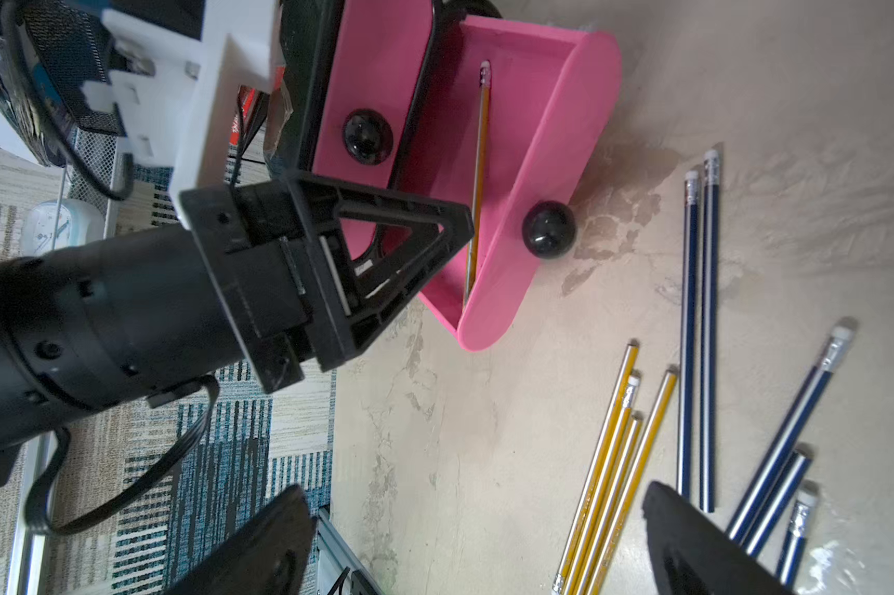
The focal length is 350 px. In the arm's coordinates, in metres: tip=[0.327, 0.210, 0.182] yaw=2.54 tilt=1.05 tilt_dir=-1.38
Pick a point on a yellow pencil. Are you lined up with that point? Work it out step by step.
Yellow pencil: at (487, 68)
Spot straight below the gripper: (709, 444)
Error right in the image ≈ -0.091 m
Error up in the image ≈ 0.246 m
Image right, in the arm's axes = (cos(yaw), sin(yaw)) = (cos(2.54), sin(2.54)) = (-0.824, 0.566)
Image up, in the arm's axes = (-sin(yaw), cos(yaw)) = (-0.566, -0.824)
Move = error right × image right + error up × image up = -0.091 × (-0.824, 0.566) + 0.246 × (-0.566, -0.824) = (-0.064, -0.254) m
New position = tip + move = (0.327, 0.210) + (-0.064, -0.254) = (0.263, -0.044) m
Distance to move = √((-0.064)² + (-0.254)²) = 0.262 m
Lined up (within 0.02 m)? 0.262 ≥ 0.02, so no
